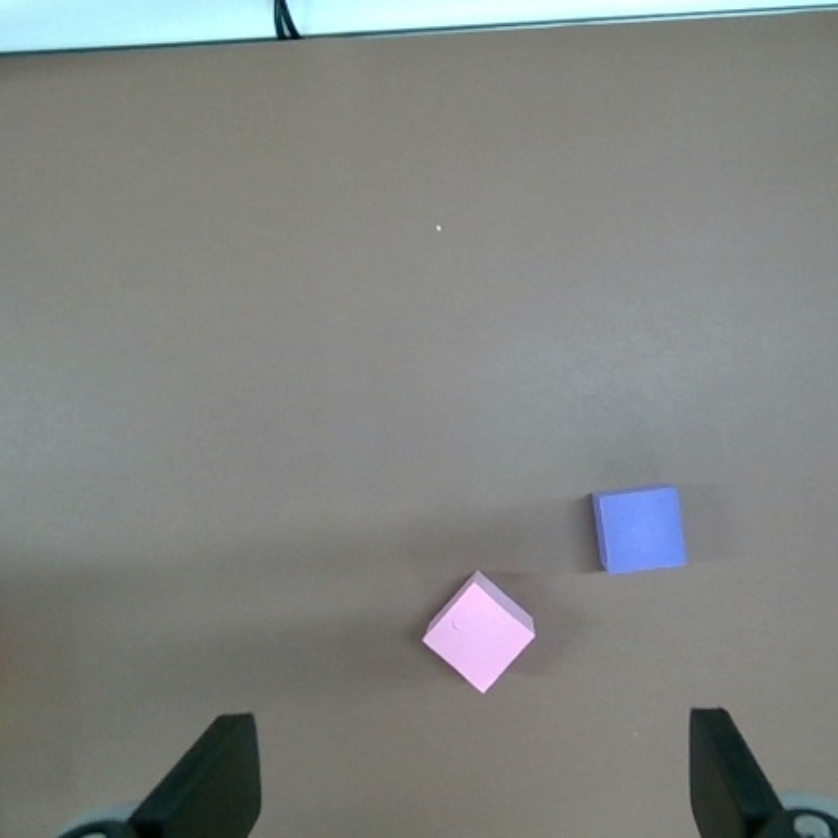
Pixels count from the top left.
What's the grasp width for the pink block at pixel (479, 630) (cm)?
About 6.6 centimetres across.

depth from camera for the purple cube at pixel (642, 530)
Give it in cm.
Roughly 54.7 centimetres.

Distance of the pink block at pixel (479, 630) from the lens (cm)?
Around 55.1 centimetres.

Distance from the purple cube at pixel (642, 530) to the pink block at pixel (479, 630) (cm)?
Just about 14.3 centimetres.

